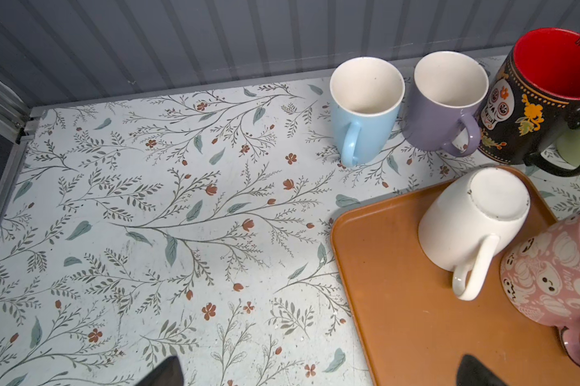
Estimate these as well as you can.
If the dark mug located at (558, 71) stays perfectly still, does the gripper have to move to the right to line up with it?
Answer:
yes
Should the robot shift its gripper right or left to close the space between the gripper and the purple mug located at (448, 93)?
Answer:
right
